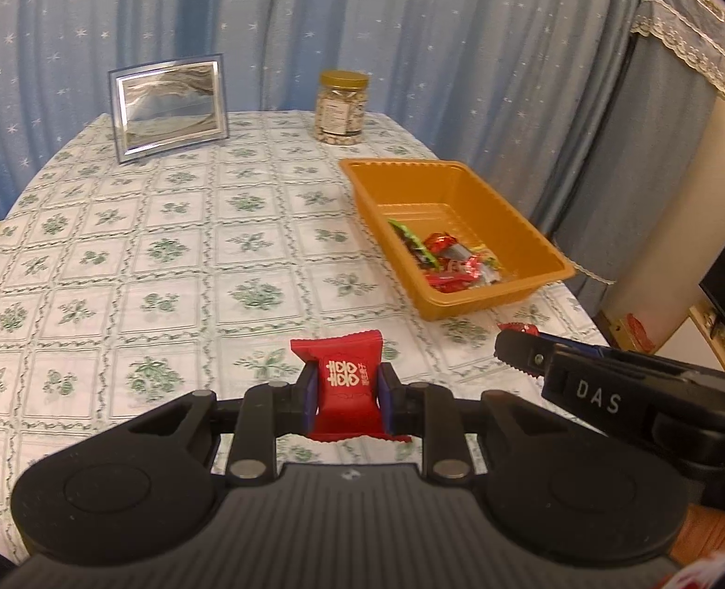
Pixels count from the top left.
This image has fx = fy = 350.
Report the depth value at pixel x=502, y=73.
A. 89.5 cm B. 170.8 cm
A.

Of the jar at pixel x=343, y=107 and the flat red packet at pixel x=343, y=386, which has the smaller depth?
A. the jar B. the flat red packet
B.

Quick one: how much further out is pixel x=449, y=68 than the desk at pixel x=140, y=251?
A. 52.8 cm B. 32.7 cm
A.

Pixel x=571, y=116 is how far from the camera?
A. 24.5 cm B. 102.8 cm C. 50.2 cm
B.

